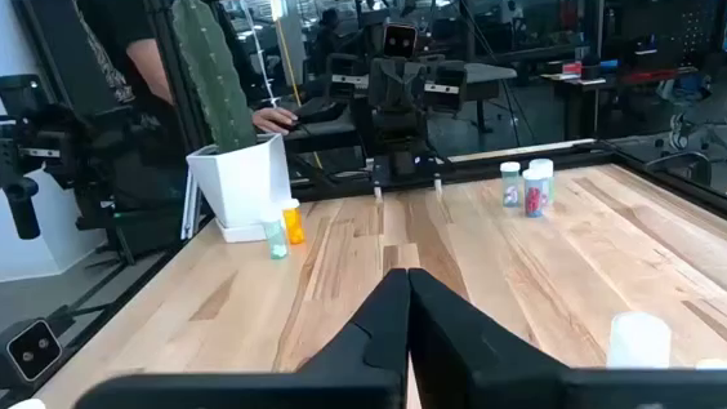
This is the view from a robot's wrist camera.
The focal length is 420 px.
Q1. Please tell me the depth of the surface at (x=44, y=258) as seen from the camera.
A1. Approximately 104.4 inches

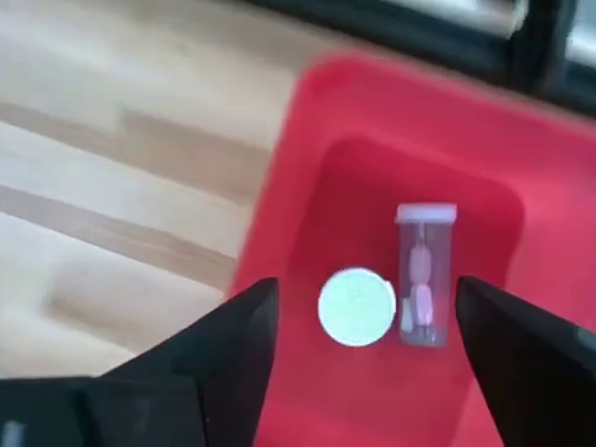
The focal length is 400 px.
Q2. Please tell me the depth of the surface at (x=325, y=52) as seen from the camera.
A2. Approximately 8.1 inches

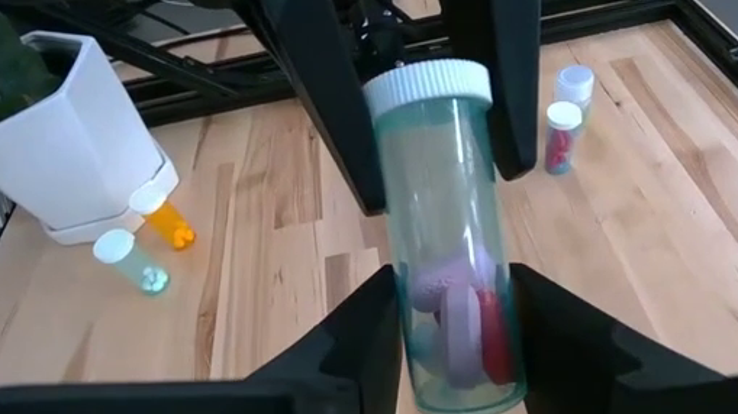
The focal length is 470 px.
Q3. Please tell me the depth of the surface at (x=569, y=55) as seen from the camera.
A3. Approximately 19.0 inches

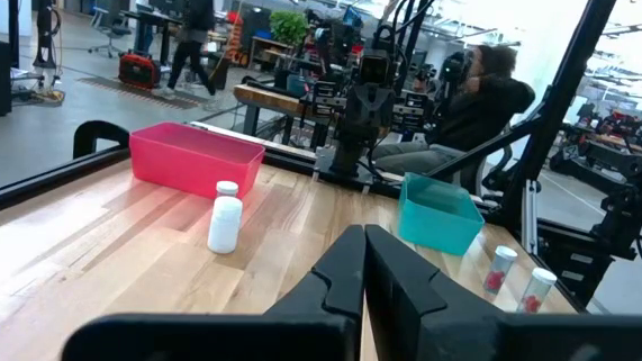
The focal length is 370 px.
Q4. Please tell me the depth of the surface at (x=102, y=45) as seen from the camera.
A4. Approximately 207.2 inches

